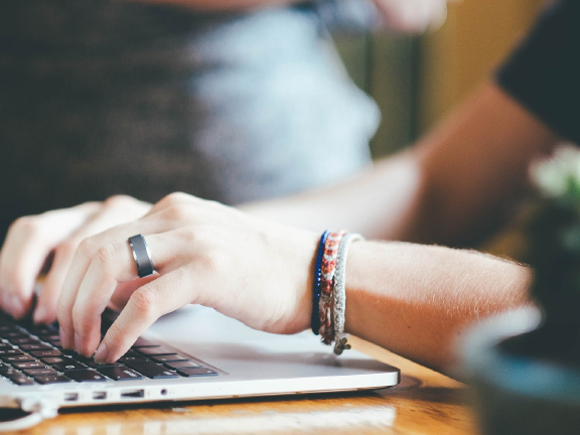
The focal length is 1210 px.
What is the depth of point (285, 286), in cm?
61.3
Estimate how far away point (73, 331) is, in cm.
59.5
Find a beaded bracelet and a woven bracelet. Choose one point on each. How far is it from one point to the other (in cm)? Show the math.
Beaded bracelet: at (331, 289), depth ≈ 61.6 cm
Woven bracelet: at (341, 294), depth ≈ 61.3 cm
Difference in the image plane ≈ 0.5 cm
Depth difference = 61.6 − 61.3 = 0.3 cm
Straight-line distance = √(difference in the image plane² + depth difference²) = √(0.5² + 0.3²) = 0.6 cm
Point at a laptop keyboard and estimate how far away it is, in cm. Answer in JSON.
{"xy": [54, 360], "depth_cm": 57.0}
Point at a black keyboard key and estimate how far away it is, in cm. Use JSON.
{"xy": [152, 370], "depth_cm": 55.5}
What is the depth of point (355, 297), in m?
0.619
